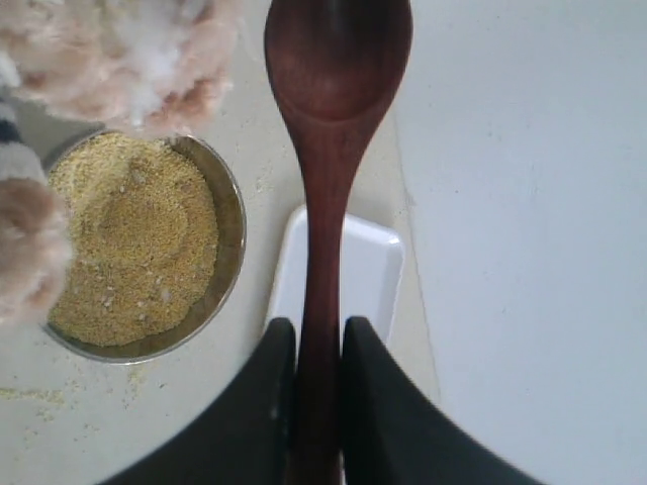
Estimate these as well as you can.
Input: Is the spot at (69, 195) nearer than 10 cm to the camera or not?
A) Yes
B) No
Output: B
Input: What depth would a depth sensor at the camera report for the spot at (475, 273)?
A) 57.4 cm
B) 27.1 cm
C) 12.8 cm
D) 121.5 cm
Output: A
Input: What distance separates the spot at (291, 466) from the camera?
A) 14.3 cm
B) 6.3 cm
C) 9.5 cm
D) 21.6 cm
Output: C
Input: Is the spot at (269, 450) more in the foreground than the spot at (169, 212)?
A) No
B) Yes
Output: B
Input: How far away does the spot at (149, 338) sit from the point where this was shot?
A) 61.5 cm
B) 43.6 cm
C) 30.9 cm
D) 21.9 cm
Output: C
